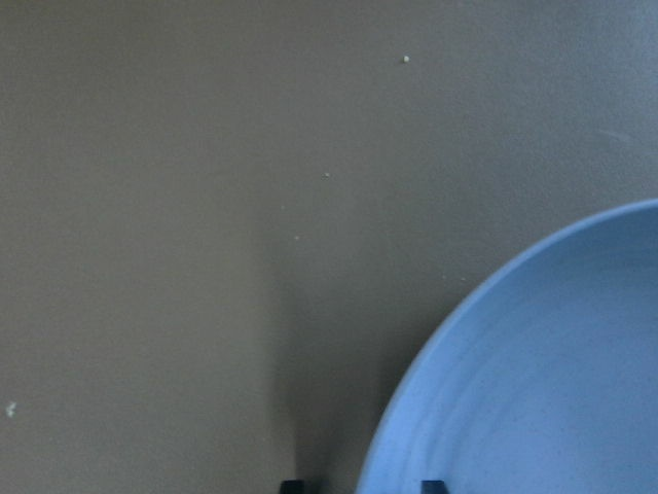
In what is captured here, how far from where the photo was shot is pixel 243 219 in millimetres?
159

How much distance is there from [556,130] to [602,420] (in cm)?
10.4

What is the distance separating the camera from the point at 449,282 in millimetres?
167

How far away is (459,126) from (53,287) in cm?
14.5

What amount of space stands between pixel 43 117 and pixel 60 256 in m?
0.045

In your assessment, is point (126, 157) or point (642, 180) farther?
point (642, 180)

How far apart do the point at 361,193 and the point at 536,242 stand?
0.214ft

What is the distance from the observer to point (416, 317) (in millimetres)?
165

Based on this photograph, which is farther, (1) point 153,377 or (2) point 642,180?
(2) point 642,180

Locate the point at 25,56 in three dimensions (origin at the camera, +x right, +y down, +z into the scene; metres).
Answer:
(-0.097, -0.062, 0.152)

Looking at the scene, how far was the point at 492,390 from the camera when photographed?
0.161 meters

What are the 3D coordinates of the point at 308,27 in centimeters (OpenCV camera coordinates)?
(-0.7, -7.6, 16.3)

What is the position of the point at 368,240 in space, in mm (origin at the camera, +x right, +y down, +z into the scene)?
(13, -3, 164)

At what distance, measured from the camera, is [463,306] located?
0.535 ft

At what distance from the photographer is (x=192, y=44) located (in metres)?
0.158

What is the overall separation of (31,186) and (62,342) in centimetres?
5.0

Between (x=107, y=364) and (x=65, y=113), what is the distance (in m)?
0.081

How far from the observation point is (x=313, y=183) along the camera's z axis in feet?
0.531

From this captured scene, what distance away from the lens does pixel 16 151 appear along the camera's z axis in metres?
0.151

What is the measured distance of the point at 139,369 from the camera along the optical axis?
0.504 ft

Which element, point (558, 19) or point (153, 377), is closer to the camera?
point (153, 377)
